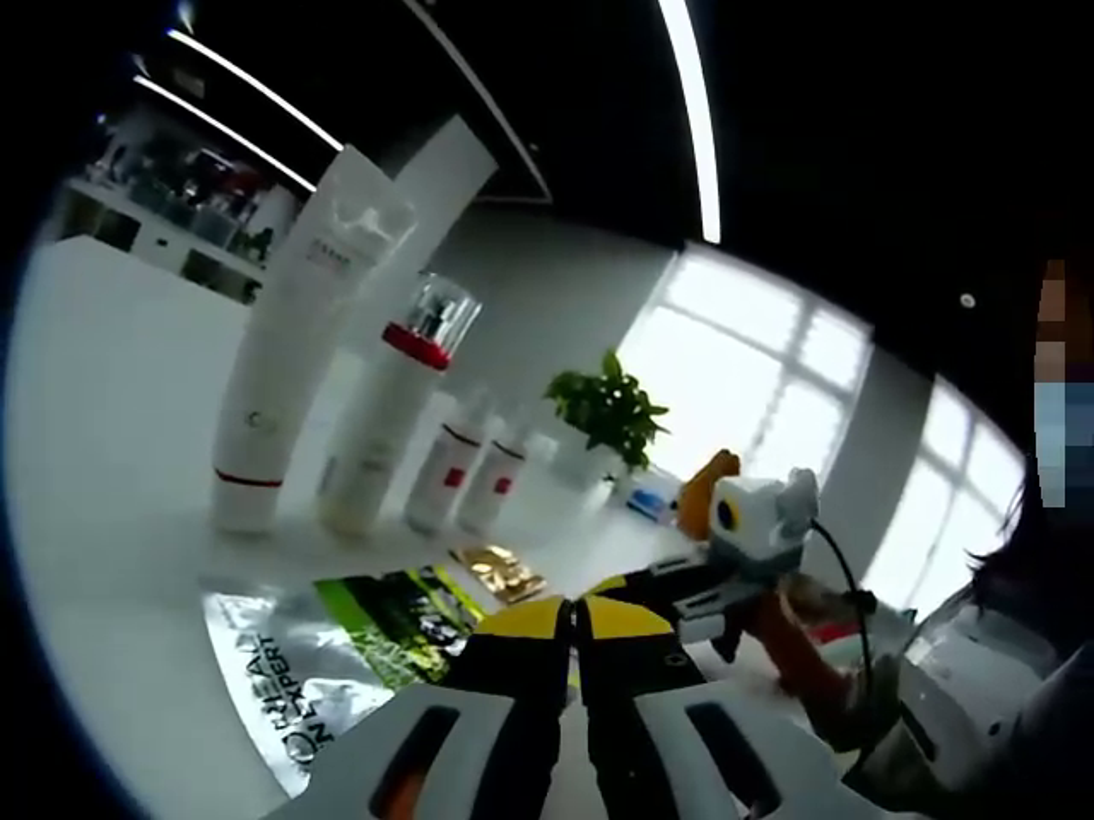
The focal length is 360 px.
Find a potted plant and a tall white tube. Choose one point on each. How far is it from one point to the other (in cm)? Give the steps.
Potted plant: at (609, 414), depth ≈ 102.8 cm
Tall white tube: at (354, 221), depth ≈ 14.0 cm
Gap across the image ≈ 23.9 cm
Depth gap = 102.8 − 14.0 = 88.8 cm
Straight-line distance = √(gap across the image² + depth gap²) = √(23.9² + 88.8²) = 92.0 cm
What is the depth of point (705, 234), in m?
2.278
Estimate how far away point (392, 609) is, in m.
0.156
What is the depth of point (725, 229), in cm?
241.2
